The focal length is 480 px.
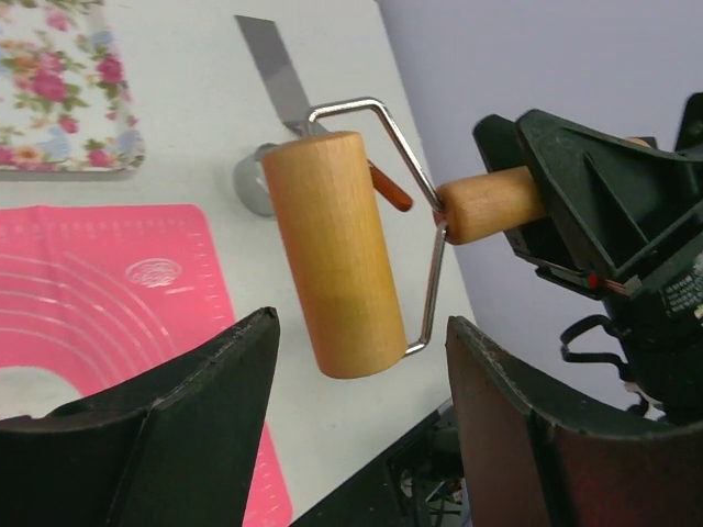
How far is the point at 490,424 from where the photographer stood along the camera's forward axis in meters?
0.09

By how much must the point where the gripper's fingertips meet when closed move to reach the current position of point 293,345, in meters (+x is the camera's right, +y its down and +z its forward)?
(-0.061, 0.065, 0.340)

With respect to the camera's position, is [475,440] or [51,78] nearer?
[475,440]

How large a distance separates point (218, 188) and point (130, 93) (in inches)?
4.27

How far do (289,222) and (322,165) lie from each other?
24 millimetres

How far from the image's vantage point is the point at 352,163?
174 mm

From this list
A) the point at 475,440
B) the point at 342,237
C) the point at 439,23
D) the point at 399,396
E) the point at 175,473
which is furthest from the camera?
the point at 439,23

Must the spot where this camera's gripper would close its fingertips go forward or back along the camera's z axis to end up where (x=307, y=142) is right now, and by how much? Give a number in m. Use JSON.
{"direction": "forward", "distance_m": 0.022}

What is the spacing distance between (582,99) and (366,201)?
704mm

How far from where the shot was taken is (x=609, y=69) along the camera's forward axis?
2.324 ft

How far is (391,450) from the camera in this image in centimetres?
55.8

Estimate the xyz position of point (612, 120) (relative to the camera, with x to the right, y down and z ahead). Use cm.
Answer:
(40.5, -22.2, 71.3)

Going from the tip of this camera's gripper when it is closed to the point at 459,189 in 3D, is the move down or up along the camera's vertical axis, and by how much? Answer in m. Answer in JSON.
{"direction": "up", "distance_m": 0.051}

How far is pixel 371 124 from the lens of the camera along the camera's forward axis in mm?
739

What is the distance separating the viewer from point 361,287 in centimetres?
18.0

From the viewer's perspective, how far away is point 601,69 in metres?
0.71

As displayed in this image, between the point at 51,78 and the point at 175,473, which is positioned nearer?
the point at 175,473

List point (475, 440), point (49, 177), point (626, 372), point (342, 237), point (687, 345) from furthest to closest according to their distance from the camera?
1. point (49, 177)
2. point (626, 372)
3. point (687, 345)
4. point (342, 237)
5. point (475, 440)

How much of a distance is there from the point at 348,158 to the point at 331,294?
0.05 meters

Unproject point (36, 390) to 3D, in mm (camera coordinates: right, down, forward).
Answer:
(-199, 80, 307)

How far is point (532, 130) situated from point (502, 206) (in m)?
0.03

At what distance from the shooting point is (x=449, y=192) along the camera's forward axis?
206mm

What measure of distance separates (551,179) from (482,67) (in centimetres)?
71.5

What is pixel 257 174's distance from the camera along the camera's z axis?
0.47 meters

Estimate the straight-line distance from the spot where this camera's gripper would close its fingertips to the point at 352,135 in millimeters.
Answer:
70

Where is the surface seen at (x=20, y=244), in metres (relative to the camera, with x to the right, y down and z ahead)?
(-0.220, -0.013, 0.325)

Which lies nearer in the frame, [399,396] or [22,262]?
[22,262]
